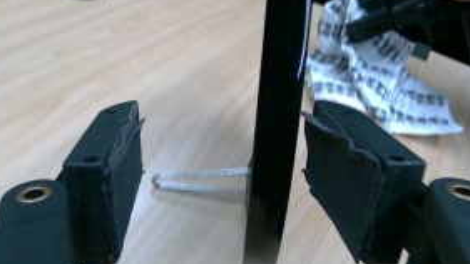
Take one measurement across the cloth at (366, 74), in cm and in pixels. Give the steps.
Actual span ≈ 15.7 cm
Opposite edges: (317, 34), (441, 134)
Span in pixels = √((441 − 317)² + (134 − 34)²) = 159 px
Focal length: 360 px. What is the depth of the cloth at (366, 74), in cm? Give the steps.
Depth = focal length × actual span / span in pixels = 360 × 15.7 / 159 = 35.5 cm
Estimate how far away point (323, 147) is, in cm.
10.1
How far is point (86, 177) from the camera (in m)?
0.08
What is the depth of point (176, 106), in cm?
34.0
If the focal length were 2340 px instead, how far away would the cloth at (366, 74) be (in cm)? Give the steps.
Depth = focal length × actual span / span in pixels = 2340 × 15.7 / 159 = 231.1 cm
